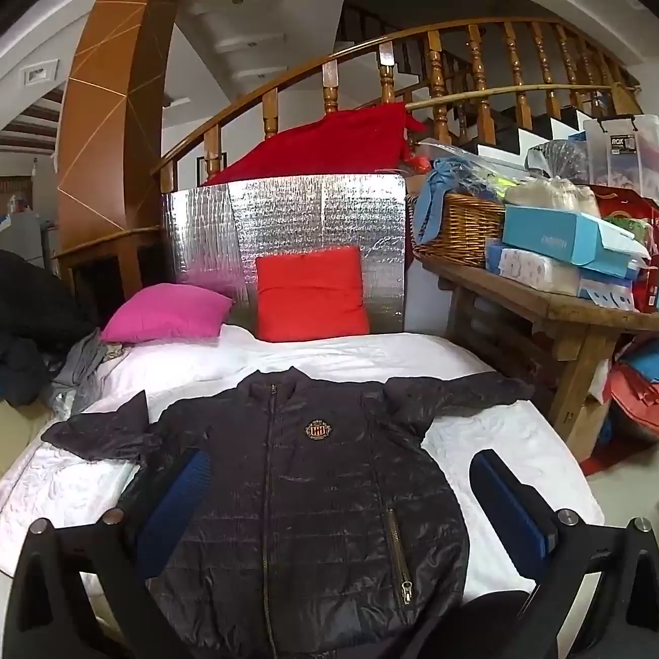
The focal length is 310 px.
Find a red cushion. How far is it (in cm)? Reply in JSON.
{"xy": [310, 296], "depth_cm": 110.4}
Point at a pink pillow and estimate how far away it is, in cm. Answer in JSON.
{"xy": [161, 309], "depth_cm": 79.4}
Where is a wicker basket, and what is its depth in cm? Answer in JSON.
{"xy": [471, 220], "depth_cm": 76.9}
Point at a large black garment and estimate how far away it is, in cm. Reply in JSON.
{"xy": [325, 536], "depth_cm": 34.9}
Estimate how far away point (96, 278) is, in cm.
90.7
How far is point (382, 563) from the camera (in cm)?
30.9
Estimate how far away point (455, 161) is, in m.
0.711
